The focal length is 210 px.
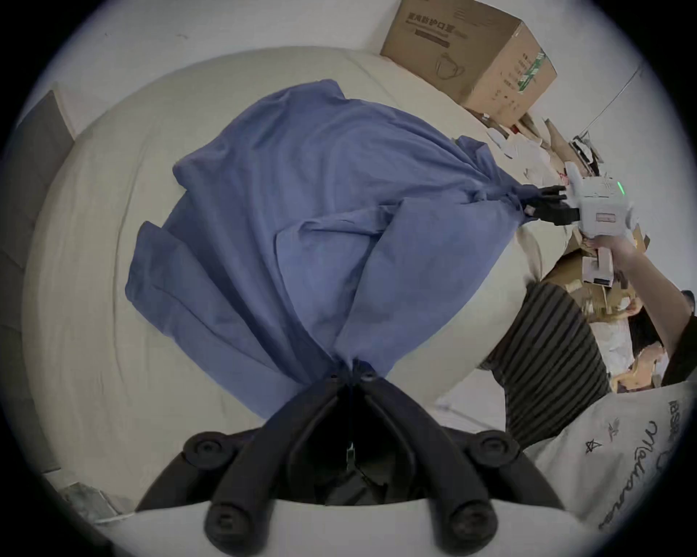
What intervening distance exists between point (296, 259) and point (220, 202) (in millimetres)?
104

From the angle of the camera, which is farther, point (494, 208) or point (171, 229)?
point (494, 208)

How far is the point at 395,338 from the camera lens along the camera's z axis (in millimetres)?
160

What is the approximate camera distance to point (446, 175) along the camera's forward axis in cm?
26.4

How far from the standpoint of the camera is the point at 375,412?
0.225 ft

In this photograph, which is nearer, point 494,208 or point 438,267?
point 438,267

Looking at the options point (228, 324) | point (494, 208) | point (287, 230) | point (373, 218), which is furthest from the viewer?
point (494, 208)

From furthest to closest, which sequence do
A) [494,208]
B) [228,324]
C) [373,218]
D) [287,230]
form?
[494,208] > [373,218] > [287,230] > [228,324]

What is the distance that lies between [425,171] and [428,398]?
28.8cm

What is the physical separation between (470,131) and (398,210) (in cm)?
49.5

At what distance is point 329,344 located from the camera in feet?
0.490

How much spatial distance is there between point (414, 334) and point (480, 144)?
1.366 ft

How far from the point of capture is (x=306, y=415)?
0.063m

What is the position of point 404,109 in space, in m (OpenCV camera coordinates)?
(0.122, -0.372, 0.341)

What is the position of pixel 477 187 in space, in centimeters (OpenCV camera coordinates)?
(20.6, -14.8, 26.9)

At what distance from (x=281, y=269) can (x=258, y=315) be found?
42 mm

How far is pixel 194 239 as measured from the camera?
16.1 cm

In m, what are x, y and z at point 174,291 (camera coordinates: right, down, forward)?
(-0.157, 0.011, 0.143)

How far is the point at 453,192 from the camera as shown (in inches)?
10.21

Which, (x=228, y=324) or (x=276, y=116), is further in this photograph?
(x=276, y=116)

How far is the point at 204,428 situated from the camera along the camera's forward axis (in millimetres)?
119

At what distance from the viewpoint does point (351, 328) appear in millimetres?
153

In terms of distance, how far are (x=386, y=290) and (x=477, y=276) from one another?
0.402 ft
